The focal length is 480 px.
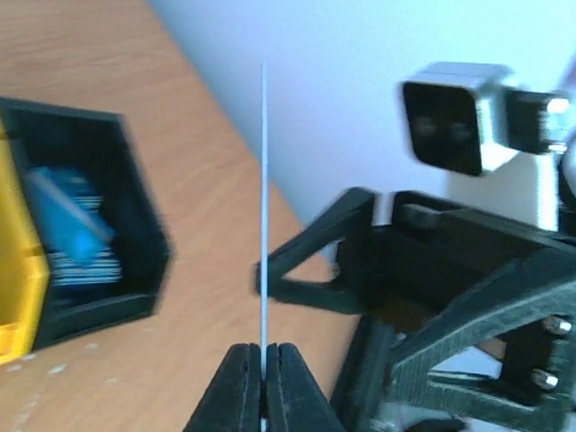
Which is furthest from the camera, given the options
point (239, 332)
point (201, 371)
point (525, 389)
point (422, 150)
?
point (239, 332)

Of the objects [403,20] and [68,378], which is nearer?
[68,378]

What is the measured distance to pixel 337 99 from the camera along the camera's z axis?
0.723m

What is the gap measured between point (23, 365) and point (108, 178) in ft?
0.572

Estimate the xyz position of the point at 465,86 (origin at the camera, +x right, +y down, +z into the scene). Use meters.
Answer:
(0.069, -0.051, 0.190)

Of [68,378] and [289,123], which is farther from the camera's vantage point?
[289,123]

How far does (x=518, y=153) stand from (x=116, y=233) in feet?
1.126

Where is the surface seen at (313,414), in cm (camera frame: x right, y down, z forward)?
(0.3, 2.7, 6.6)

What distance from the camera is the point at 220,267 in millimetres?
570

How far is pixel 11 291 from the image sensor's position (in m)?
0.305

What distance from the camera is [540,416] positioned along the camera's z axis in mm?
177

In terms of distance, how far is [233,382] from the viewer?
7.5cm

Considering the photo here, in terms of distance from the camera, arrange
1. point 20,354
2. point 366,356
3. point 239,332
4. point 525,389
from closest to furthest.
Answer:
point 525,389, point 20,354, point 239,332, point 366,356

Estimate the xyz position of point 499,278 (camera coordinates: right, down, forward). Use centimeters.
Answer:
(7.2, 2.1, 16.9)

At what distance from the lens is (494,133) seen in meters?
0.198

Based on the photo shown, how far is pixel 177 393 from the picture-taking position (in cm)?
44.1

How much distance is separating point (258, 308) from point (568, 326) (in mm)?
451

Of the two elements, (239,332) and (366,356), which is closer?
(239,332)

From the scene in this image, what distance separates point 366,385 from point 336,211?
0.523 meters

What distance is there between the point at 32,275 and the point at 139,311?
4.95 inches

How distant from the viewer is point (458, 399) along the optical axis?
164 mm

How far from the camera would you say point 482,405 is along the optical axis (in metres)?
0.169

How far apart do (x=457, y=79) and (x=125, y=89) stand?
48.0 cm
